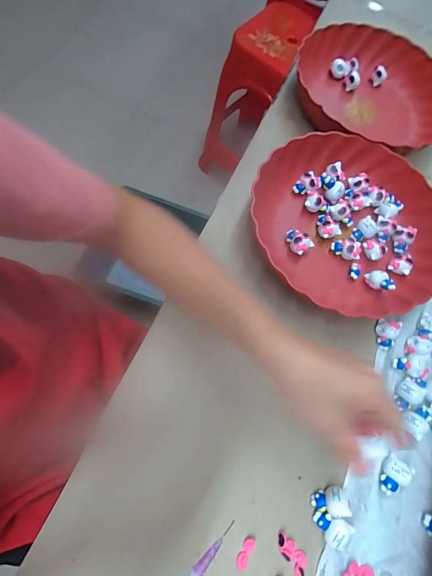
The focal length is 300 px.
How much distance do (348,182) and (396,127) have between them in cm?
17.7

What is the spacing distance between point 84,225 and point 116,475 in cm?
23.7

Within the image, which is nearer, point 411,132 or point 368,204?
point 368,204

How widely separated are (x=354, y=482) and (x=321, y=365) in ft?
0.55

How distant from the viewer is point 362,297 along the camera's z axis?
360 mm

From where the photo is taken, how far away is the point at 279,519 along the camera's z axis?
0.27 m

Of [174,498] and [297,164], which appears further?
[297,164]

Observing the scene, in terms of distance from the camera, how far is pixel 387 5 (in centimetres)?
75.0

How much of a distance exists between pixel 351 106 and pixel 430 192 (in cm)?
20.5

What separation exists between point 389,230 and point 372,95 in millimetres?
282

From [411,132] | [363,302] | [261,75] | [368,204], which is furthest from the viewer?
[261,75]

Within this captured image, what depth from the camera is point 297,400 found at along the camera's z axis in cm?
21.3

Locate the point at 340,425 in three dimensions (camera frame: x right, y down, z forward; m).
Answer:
(0.090, 0.099, 0.200)

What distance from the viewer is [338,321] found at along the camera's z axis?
34.3 cm

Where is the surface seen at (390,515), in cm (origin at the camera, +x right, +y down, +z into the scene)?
(16.9, 22.1, 26.1)

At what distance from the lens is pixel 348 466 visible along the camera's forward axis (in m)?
0.28

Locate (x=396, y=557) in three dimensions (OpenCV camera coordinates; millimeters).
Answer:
(167, 250, 246)

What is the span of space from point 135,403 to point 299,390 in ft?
0.59

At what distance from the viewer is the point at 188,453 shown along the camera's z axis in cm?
29.9

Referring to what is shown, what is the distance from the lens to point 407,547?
24.9cm

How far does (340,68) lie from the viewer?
0.49 meters

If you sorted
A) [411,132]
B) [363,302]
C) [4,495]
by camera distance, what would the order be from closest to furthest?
[4,495] < [363,302] < [411,132]

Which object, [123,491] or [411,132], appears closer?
[123,491]
